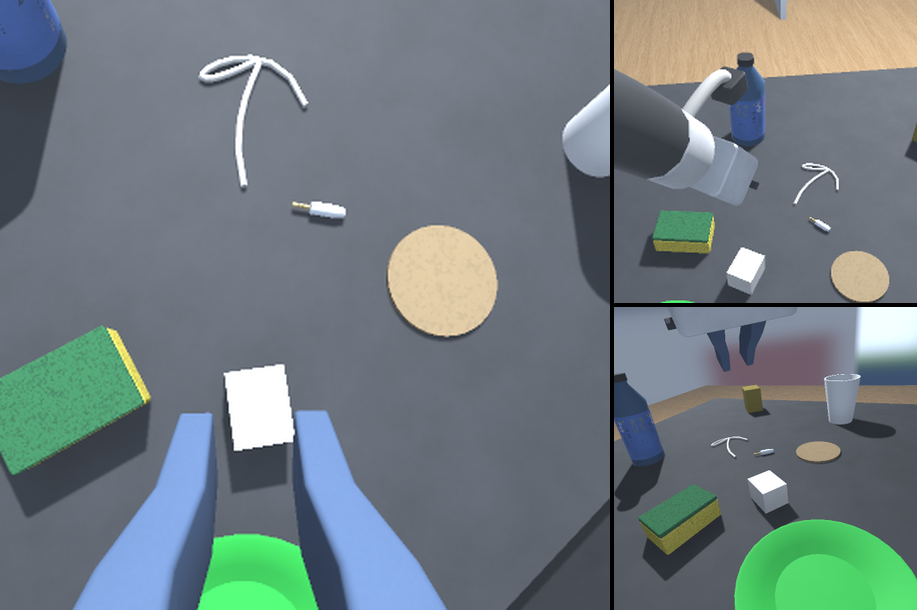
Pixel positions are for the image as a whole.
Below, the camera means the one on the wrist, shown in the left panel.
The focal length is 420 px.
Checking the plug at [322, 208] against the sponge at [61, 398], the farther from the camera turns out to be the plug.
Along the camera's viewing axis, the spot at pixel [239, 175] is 316 mm out.
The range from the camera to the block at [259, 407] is 264 mm.
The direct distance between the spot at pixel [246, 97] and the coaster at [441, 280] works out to 206 mm.
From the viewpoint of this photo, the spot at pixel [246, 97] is 325 mm away.
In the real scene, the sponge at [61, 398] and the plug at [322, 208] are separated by 220 mm, point to point.
